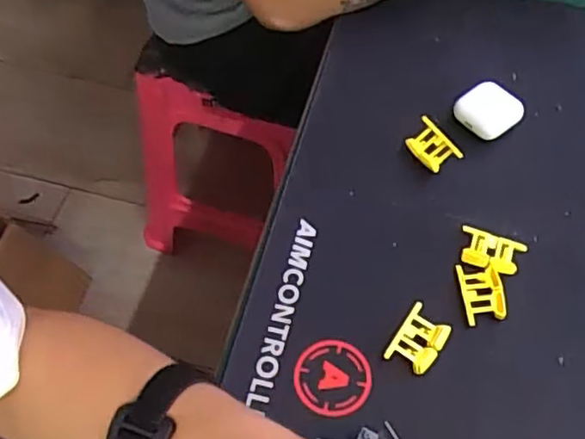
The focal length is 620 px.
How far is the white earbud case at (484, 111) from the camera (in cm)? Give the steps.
Edge pixels: (465, 92), (511, 129)
True span ≈ 4.6 cm
Span in pixels = √((511 − 465)² + (129 − 92)²) = 59 px
Distance from the camera = focal length × true span ÷ span in pixels = 620 × 4.6 ÷ 59 = 48.3 cm
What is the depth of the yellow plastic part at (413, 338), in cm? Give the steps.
Edge pixels: (421, 301), (385, 359)
True span ≈ 4.3 cm
Span in pixels = √((421 − 385)² + (359 − 301)²) = 68 px
Distance from the camera = focal length × true span ÷ span in pixels = 620 × 4.3 ÷ 68 = 39.2 cm
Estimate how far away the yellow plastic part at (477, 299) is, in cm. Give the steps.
Edge pixels: (460, 265), (474, 326)
True span ≈ 4.2 cm
Span in pixels = √((474 − 460)² + (326 − 265)²) = 63 px
Distance from the camera = focal length × true span ÷ span in pixels = 620 × 4.2 ÷ 63 = 41.3 cm
